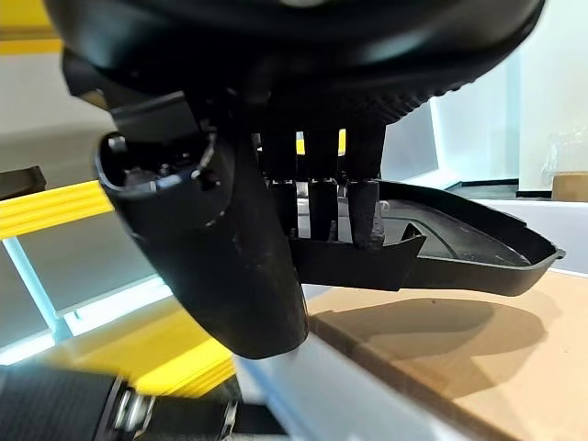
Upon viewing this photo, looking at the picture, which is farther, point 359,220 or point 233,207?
point 359,220

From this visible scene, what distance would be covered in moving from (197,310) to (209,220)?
0.110 feet

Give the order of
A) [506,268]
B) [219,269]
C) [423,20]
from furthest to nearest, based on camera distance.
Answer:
[506,268] → [219,269] → [423,20]

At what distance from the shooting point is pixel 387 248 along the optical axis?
0.369ft

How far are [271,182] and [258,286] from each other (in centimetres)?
5.3

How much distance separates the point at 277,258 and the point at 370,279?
0.055 m

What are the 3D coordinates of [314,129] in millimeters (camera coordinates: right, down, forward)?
(6, -26, 74)

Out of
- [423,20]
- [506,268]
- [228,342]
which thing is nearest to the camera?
[423,20]

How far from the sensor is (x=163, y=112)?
0.053 m

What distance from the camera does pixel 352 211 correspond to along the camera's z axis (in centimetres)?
11.2

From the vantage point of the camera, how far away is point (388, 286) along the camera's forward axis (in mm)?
123

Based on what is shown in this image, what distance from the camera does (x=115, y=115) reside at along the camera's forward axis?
2.11 inches

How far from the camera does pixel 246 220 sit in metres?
0.068

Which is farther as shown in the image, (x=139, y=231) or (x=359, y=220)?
(x=359, y=220)

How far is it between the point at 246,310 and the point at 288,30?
0.230 feet

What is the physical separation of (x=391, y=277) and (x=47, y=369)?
0.192m

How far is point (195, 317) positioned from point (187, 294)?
0.012m

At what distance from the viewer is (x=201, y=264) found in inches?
2.73

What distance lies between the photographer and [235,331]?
89 millimetres

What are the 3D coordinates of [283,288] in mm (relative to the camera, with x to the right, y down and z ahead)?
(-3, 19, 86)

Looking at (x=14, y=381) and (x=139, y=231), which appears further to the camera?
(x=14, y=381)

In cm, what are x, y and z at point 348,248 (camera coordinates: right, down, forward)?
(2.2, 0.8, 11.0)

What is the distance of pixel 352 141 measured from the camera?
10.0cm
